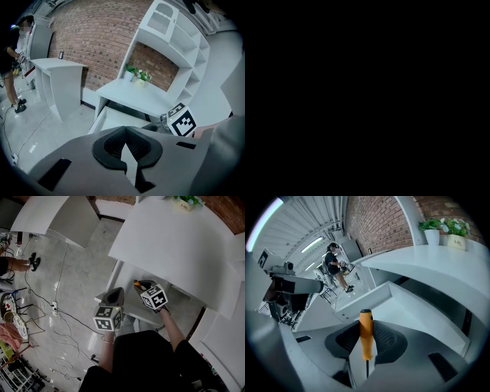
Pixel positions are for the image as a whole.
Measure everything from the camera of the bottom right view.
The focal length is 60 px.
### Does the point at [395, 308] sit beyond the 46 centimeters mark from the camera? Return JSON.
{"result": false}

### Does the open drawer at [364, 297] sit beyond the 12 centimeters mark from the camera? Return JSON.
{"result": true}

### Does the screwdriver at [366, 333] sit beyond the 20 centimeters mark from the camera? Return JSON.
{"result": false}

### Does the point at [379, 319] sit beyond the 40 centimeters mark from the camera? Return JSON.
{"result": false}

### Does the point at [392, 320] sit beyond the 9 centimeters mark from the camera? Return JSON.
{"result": true}

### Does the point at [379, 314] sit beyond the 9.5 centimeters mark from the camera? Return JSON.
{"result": true}

